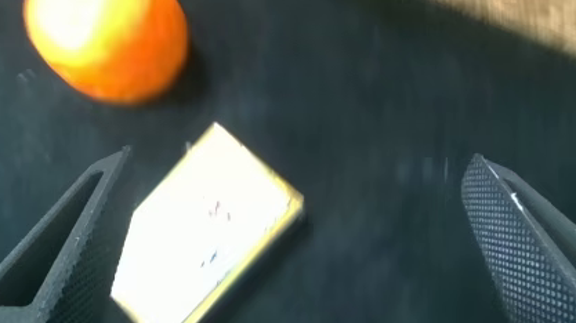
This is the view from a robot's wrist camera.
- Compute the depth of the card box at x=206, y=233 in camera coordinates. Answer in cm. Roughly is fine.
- Approximately 22 cm
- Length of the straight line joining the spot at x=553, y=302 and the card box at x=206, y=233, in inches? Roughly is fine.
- Approximately 6 in
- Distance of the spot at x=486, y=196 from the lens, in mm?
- Approximately 123 mm
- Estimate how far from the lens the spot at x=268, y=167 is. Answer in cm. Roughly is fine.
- Approximately 24 cm
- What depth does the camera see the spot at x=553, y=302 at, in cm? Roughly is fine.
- Approximately 9 cm
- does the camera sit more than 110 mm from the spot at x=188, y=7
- Yes
